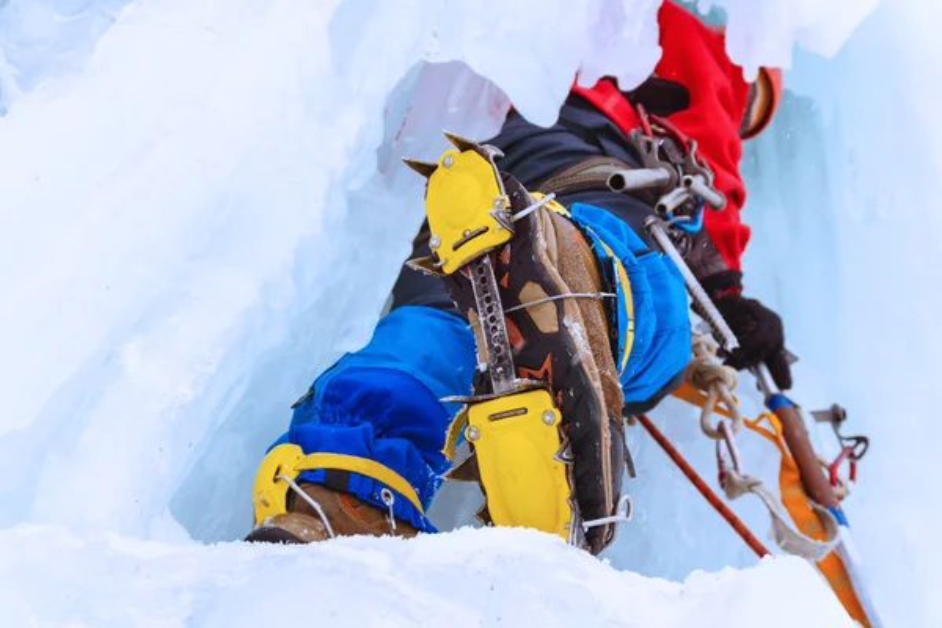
depth to the yellow crampon at x=512, y=413:
988 mm
the leather climbing boot at x=529, y=349 length estimate:
290 mm
farther target (the ice axe shaft at x=796, y=440, the leather climbing boot at x=529, y=349):
the ice axe shaft
the yellow crampon at x=512, y=413 actual length:
278 mm
camera-to-black glove distance:
1356 mm
true distance the ice axe shaft at x=796, y=440 to the black glove at x=751, y=328:
113 mm
the leather climbing boot at x=529, y=349 span across:
97 mm
